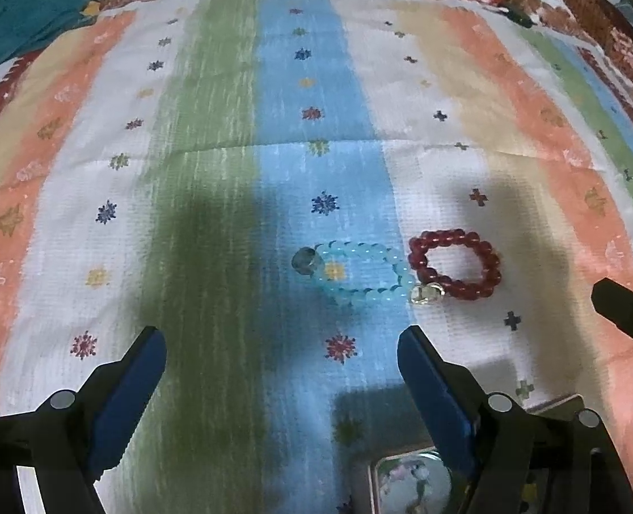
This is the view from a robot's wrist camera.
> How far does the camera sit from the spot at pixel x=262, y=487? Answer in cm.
18.1cm
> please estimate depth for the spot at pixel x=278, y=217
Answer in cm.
27.4cm
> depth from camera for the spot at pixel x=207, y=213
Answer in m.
0.268m
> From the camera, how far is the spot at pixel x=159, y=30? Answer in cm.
40.0cm
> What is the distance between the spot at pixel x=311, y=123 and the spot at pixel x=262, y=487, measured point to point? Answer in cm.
31.0cm
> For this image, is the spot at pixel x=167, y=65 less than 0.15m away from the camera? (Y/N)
N
